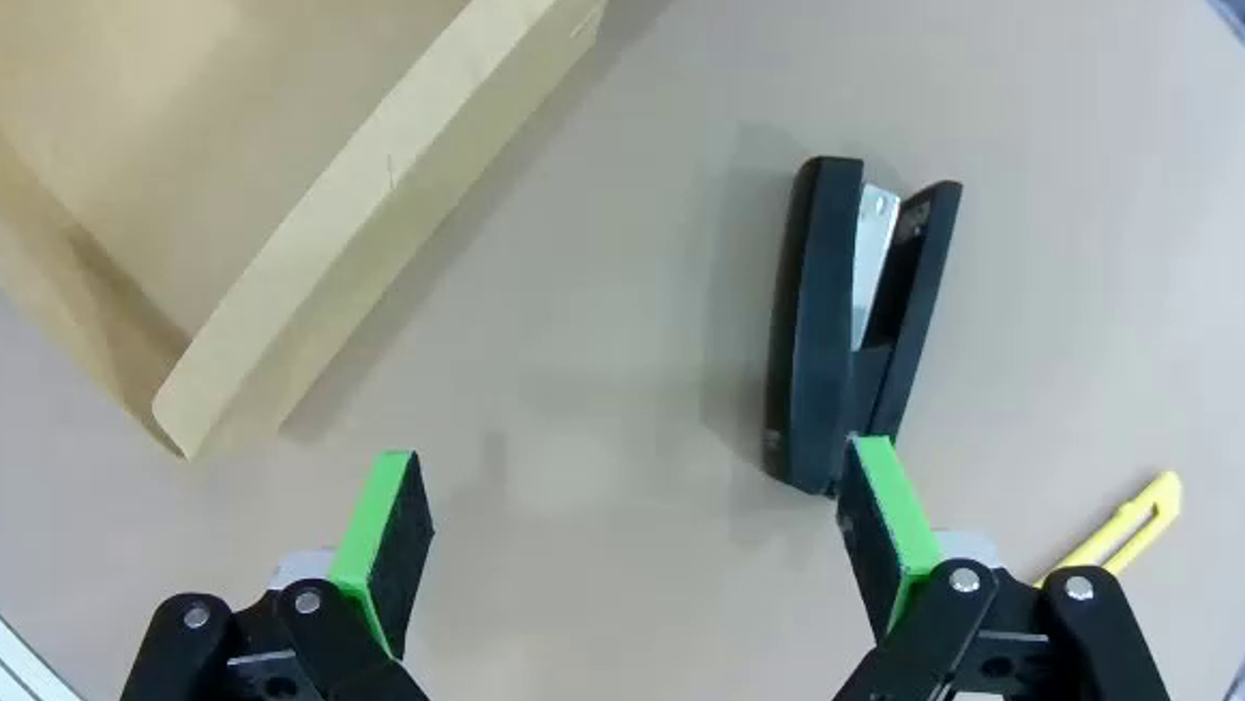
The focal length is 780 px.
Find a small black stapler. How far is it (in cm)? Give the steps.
Position in the image: (858, 320)
Edges: (773, 313), (922, 346)
Size in the image = sqrt((922 - 773)**2 + (346 - 313)**2) = 153 px
Physical size ~ 5.3 cm
Distance = focal length * physical size / size in the image = 780 * 5.3 / 153 = 27.0 cm
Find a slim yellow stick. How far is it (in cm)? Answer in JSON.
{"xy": [1126, 524], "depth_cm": 27.8}
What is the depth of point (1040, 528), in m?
0.278
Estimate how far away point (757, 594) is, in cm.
25.8
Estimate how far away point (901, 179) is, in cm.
29.0
